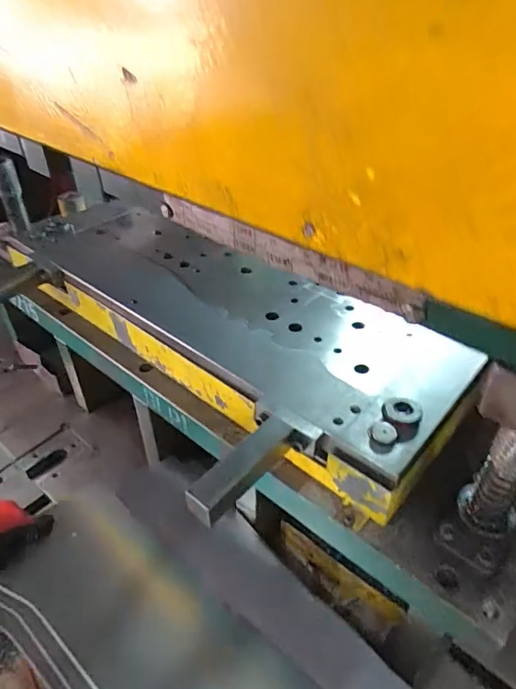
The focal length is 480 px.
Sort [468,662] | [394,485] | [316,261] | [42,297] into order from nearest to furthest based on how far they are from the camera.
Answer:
[316,261] → [394,485] → [468,662] → [42,297]

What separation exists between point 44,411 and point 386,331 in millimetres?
643

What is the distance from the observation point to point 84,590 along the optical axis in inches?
26.92

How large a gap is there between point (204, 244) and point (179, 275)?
0.252ft

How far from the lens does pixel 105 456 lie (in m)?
0.820

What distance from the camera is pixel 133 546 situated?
2.260ft

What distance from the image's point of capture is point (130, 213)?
2.757ft

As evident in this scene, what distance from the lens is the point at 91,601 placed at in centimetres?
67.5

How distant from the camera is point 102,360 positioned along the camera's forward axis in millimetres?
704

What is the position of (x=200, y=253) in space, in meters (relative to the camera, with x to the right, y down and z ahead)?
(-0.094, -0.148, 0.773)

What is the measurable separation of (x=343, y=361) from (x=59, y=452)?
0.524 metres

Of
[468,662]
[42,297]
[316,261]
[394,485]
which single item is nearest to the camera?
[316,261]

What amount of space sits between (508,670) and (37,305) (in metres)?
0.855

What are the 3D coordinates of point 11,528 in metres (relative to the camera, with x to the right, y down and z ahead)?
(-0.269, 0.201, 0.519)

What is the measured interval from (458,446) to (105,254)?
2.000 feet

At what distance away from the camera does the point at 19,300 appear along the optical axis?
0.794 meters

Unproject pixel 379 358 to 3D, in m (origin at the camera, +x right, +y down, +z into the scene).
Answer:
(0.154, 0.018, 0.606)

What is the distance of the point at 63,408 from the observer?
891mm

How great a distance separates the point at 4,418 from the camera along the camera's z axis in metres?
0.887

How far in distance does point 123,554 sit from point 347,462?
1.304 feet

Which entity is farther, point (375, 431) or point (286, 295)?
point (286, 295)

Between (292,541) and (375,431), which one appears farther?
(292,541)

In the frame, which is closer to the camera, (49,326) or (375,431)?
(375,431)
